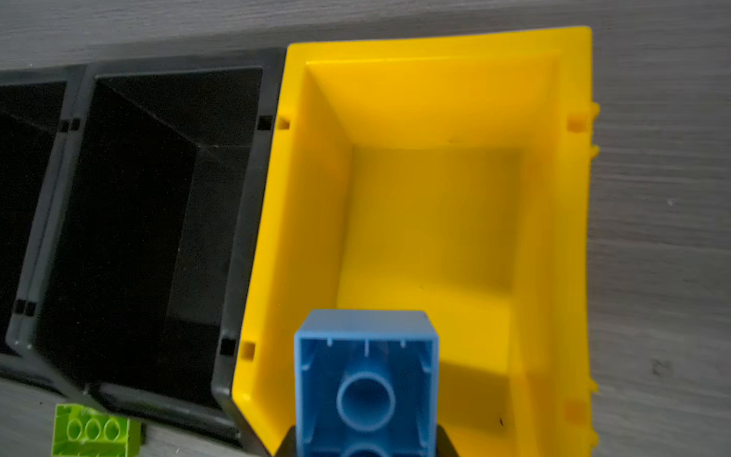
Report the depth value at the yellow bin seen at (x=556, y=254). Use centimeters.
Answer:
11.1
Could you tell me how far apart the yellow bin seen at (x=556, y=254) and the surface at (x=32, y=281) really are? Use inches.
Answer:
9.1
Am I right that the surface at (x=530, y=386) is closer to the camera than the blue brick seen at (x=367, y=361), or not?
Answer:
no
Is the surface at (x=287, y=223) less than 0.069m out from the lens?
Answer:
no
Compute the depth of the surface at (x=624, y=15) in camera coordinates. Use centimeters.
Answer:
20.4
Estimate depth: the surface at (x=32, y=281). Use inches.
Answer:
6.6
